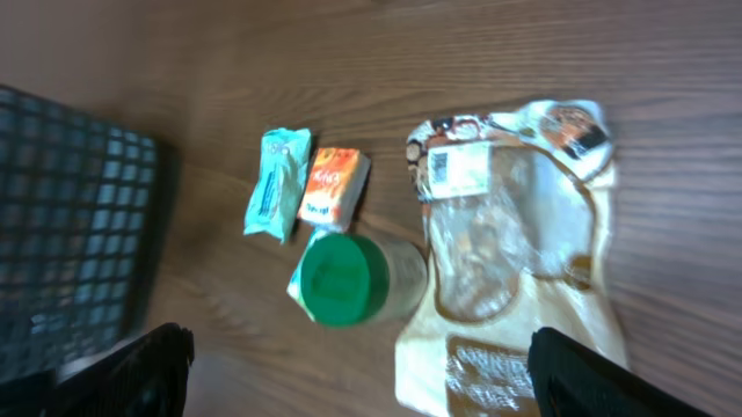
How far forward is the teal packet at (284, 146), measured from the fingertips along where the gripper points? 32.5 cm
left or right for the snack bag at (341, 167) left
How far do the fingertips need to slide left or right to match up with the teal packet at (284, 146)? 9.2 cm left
What is the remaining forward travel for the fingers to reach the snack bag at (341, 167)? 25.6 cm
